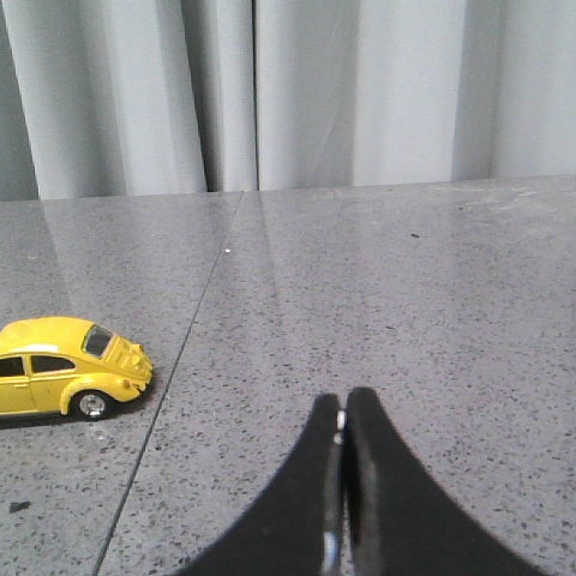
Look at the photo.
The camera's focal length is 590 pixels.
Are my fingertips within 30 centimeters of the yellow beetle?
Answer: yes
